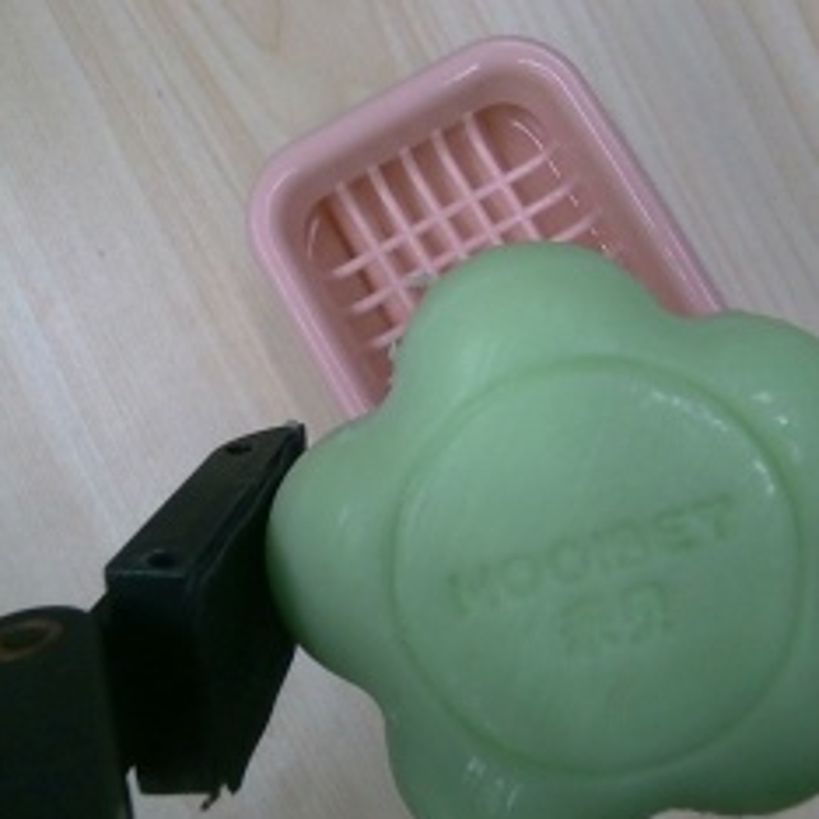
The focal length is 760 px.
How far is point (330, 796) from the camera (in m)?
0.193
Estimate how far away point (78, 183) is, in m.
0.200
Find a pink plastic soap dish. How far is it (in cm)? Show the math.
Position in the image: (477, 162)
Endpoints: (306, 336), (630, 156)
Span in the image = √((630 − 306)² + (336 − 156)²) = 371 px
Real span ≈ 8.3 cm
Depth = focal length × real span ÷ span in the image = 760 × 8.3 ÷ 371 = 17.0 cm
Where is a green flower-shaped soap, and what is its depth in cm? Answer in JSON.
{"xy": [565, 533], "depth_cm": 6.7}
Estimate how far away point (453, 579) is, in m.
0.068
